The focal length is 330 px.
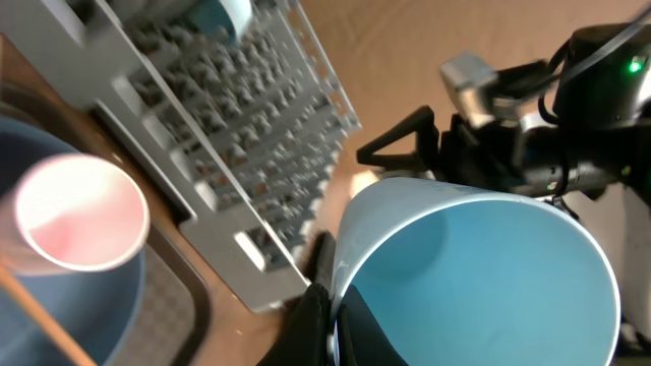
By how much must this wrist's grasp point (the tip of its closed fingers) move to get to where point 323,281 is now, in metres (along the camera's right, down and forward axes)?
(-0.006, 0.134, 0.474)

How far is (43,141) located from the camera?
0.784 ft

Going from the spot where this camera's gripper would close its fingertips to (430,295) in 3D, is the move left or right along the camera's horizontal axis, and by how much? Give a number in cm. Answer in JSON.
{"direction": "right", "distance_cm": 4.5}

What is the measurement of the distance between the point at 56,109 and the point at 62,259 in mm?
176

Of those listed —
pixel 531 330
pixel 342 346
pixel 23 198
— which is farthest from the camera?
pixel 23 198

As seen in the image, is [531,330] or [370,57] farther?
[370,57]

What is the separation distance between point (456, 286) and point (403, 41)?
2.443ft

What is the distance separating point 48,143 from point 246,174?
25.2 centimetres

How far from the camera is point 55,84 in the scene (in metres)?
0.298

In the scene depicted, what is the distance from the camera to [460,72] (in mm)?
222

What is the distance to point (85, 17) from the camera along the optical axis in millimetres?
272

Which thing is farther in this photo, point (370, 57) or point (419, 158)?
point (370, 57)

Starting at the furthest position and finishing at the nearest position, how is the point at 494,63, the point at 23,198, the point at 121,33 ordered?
the point at 494,63 → the point at 121,33 → the point at 23,198

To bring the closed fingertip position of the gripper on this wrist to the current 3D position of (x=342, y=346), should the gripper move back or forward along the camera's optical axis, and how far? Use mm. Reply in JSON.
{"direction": "back", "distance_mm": 29}

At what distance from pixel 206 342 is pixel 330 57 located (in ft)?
2.231

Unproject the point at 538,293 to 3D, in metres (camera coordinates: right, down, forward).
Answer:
(0.071, 0.037, 0.111)

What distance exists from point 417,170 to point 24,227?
28.5cm

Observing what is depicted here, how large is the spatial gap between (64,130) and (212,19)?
227 mm

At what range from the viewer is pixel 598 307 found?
0.309ft

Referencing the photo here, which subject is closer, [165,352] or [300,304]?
[300,304]

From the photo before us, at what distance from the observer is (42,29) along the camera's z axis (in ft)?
0.897

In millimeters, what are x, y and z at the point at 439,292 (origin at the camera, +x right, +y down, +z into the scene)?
(48, 46, 141)

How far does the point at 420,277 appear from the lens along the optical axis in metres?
0.149

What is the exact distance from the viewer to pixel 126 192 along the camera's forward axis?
0.237 m

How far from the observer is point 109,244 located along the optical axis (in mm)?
216

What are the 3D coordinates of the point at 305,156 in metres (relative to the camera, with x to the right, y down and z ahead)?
(-0.043, -0.053, 0.637)

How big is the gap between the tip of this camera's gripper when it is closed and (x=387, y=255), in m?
0.060
